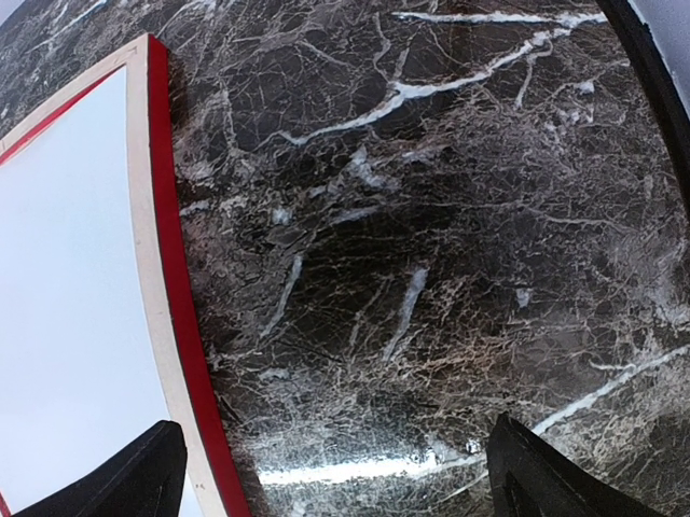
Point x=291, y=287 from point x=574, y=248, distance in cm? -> 12.6 centimeters
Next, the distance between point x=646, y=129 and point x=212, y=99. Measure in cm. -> 22.1 centimeters
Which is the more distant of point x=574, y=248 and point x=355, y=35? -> point x=355, y=35
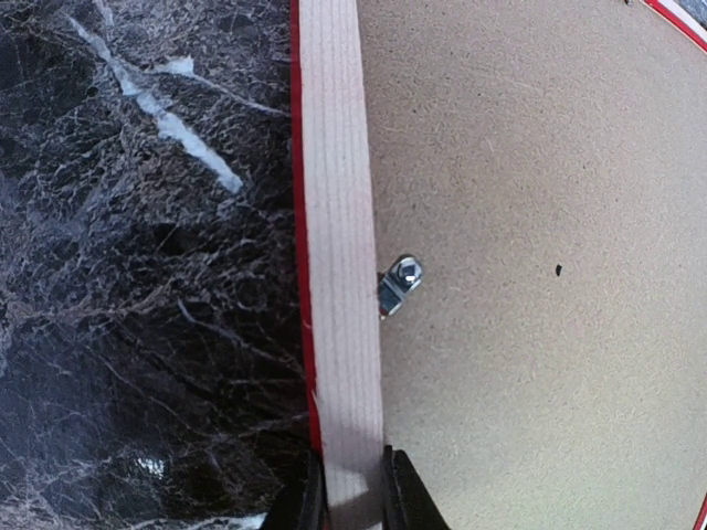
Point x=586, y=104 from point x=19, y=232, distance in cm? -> 19.4 centimeters
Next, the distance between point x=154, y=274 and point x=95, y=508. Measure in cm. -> 8.1 centimeters
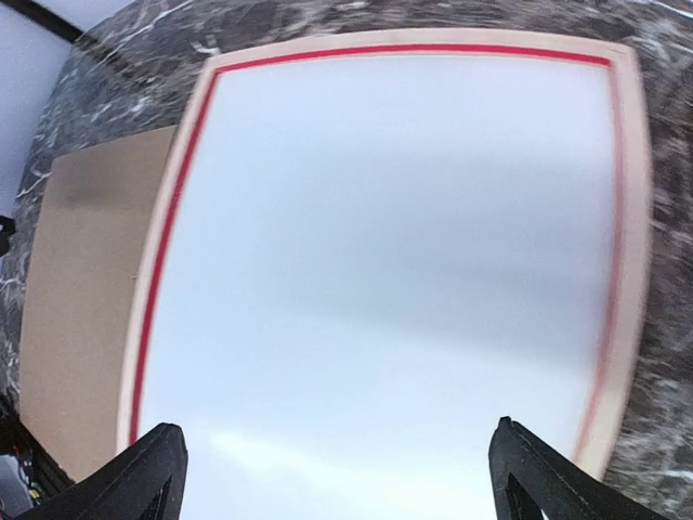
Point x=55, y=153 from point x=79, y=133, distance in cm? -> 8.1 centimeters
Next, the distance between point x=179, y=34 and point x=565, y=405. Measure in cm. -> 50.2 centimeters
